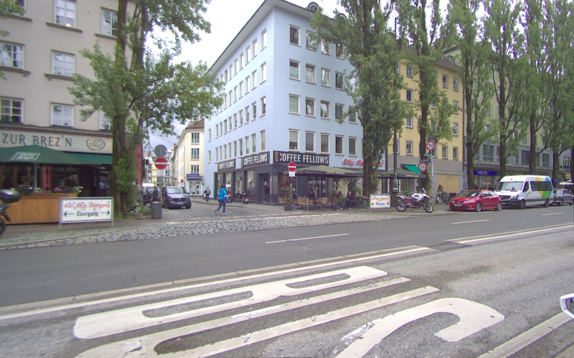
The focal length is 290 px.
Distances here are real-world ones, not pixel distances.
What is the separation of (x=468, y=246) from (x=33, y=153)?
15.5 m

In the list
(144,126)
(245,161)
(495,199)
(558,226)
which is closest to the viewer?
(558,226)

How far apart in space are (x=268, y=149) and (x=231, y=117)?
1010 cm

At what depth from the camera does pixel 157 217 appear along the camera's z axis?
13851mm

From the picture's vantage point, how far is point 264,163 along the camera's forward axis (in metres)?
25.5

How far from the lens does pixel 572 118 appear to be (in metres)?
37.9

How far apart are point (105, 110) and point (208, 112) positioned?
4209 mm

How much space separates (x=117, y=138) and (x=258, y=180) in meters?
14.3

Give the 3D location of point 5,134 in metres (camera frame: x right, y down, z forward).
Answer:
(-15.59, -2.44, 16.16)

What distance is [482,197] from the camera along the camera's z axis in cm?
1996

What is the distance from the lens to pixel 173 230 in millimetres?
10181

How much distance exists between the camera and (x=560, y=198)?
26791mm

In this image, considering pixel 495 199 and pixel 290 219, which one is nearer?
pixel 290 219

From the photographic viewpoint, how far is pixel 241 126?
99.4 feet

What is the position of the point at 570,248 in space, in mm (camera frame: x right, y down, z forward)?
(6082, 1411, 6356)

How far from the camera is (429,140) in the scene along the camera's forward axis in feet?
63.8

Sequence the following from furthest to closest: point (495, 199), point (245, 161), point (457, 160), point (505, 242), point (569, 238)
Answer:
point (457, 160), point (245, 161), point (495, 199), point (569, 238), point (505, 242)

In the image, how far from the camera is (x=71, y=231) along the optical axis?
31.1ft

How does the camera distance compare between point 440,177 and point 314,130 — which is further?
point 440,177

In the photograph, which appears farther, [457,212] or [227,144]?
[227,144]

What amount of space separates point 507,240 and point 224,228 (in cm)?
851

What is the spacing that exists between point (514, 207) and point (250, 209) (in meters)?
18.4

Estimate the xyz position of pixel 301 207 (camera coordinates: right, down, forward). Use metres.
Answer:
(0.83, 1.71, 19.63)
